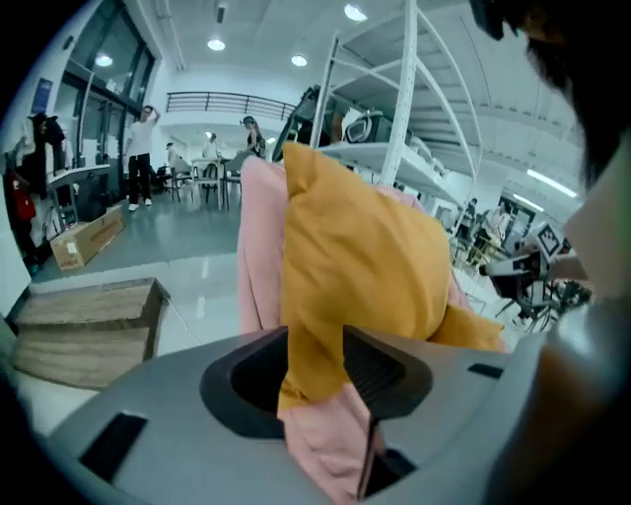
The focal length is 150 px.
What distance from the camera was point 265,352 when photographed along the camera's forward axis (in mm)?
74

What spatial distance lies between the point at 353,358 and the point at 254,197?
24.3 cm

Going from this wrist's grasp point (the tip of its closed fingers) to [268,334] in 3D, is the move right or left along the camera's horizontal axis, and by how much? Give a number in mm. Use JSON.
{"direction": "left", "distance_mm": 39}

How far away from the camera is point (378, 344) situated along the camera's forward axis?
64mm

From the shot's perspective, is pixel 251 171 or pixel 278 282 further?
pixel 251 171

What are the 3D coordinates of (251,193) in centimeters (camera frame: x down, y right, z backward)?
(-10.0, -10.4, -22.5)

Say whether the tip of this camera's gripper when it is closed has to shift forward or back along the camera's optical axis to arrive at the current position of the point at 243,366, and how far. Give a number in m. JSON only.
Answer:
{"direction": "back", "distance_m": 0.056}

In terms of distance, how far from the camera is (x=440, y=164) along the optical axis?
0.922 m

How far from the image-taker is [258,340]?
0.079 m

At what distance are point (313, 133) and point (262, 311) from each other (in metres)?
0.992

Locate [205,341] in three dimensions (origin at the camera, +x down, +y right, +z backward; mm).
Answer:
(498, -622, -660)

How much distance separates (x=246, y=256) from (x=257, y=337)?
5.34 inches

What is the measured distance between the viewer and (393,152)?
1.320ft

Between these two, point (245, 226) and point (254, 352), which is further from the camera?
point (245, 226)

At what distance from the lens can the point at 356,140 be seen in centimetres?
60.4

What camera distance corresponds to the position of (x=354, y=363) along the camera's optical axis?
0.261ft

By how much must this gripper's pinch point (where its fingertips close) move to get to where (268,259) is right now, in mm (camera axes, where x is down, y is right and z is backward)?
(-46, -71, -88)

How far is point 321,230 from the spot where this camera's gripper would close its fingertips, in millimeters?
89

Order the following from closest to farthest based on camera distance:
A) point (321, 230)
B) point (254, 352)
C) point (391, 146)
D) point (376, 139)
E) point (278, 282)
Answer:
point (254, 352), point (321, 230), point (278, 282), point (391, 146), point (376, 139)

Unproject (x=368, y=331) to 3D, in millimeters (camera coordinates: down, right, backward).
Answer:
(48, 33, -82)

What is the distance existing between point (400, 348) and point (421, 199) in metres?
2.530

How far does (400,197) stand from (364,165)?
0.711 m

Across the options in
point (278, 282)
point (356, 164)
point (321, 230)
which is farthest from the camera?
point (356, 164)

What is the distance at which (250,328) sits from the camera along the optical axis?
166mm

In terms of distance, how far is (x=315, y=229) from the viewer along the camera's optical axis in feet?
0.505

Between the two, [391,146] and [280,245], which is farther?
[391,146]

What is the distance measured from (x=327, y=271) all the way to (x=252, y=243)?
0.398 feet
